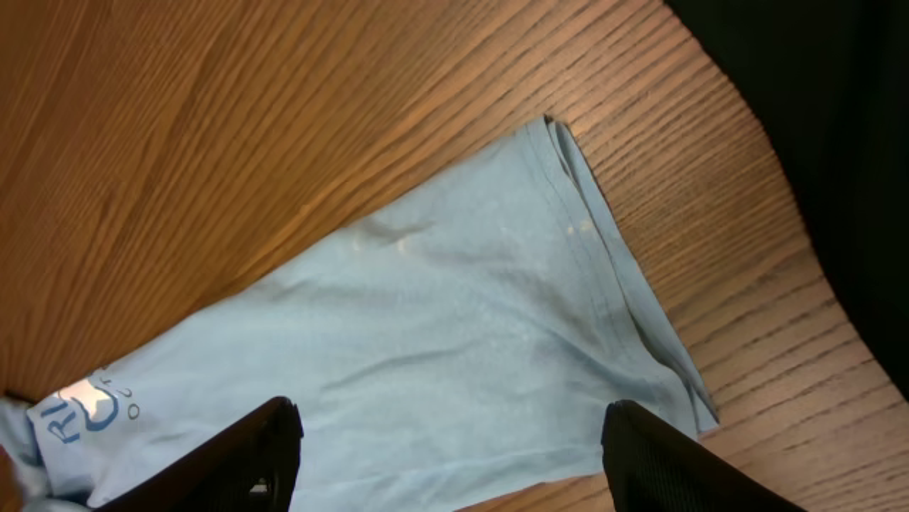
**Question:** Report the horizontal and vertical correction that brings the gripper in line with the black cover @ [810, 54]. Answer in cm.
**Answer:** right 14.0 centimeters, up 6.8 centimeters

**Question:** The black cover @ [810, 54]: still ahead of the fingertips after they advance 20 centimeters in the direction they face?
**Answer:** no

